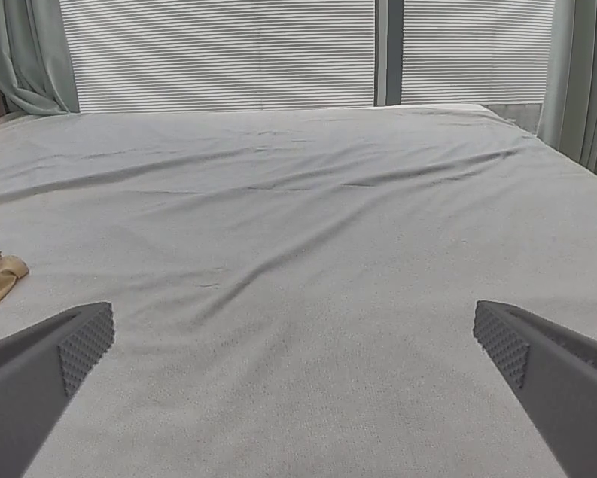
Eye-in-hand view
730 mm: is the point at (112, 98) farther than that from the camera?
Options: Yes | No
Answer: Yes
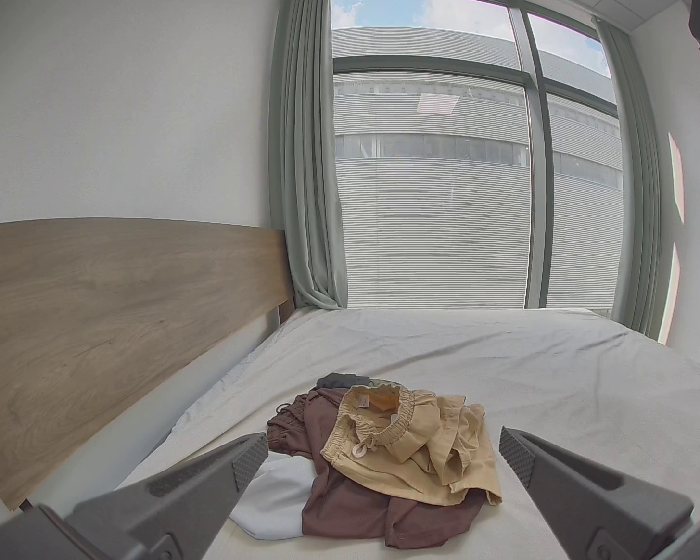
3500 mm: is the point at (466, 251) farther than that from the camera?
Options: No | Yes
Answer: No
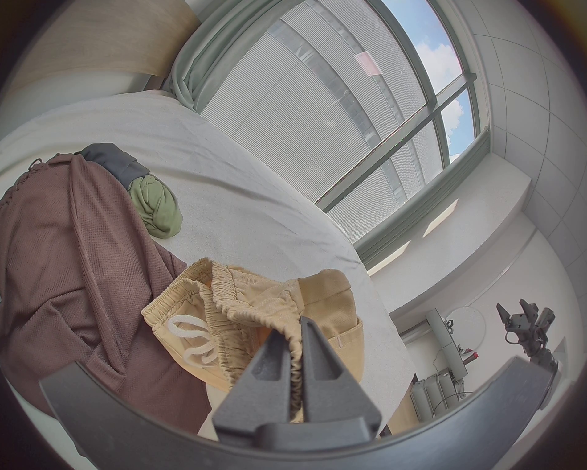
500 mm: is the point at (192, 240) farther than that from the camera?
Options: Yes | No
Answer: No
